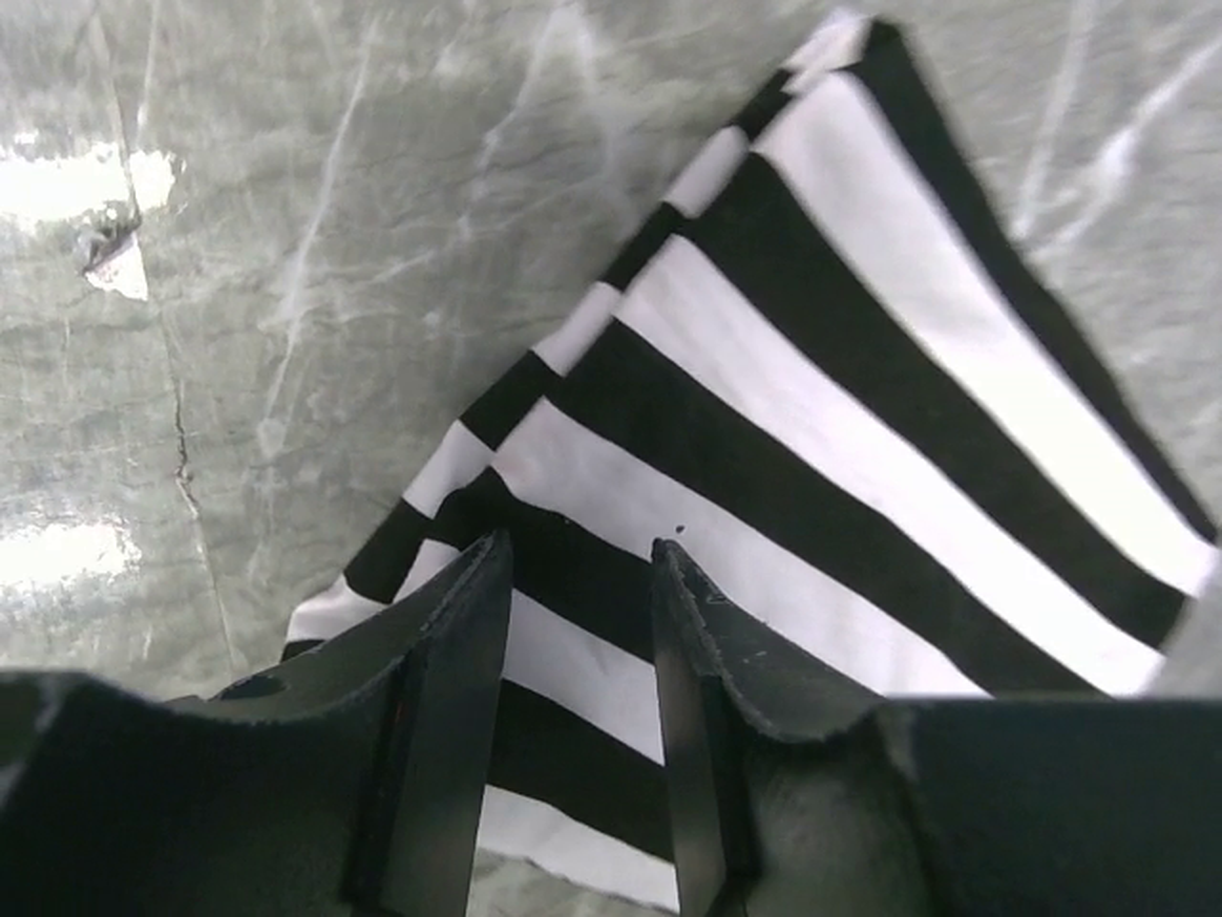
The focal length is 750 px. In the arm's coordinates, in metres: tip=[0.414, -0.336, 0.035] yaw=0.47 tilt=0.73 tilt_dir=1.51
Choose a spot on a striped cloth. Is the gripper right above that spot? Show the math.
Striped cloth: pixel (816, 383)
Going straight down, the gripper lands at: (555, 530)
Gap right in the picture ~ 0.061 m
Gap up in the picture ~ 0.030 m
Picture right, in the arm's axes = (cos(yaw), sin(yaw)) = (cos(0.47), sin(0.47)) = (0.892, 0.453)
Picture up, in the arm's axes = (-sin(yaw), cos(yaw)) = (-0.453, 0.892)
Move = gap right * picture right + gap up * picture up = 0.061 * (0.892, 0.453) + 0.030 * (-0.453, 0.892) = (0.041, 0.054) m
New position = tip + move = (0.414, -0.336) + (0.041, 0.054) = (0.455, -0.282) m
Distance to move = sqrt(0.041**2 + 0.054**2) = 0.068 m
Lined up (within 0.02 m)? 0.068 >= 0.02, so no
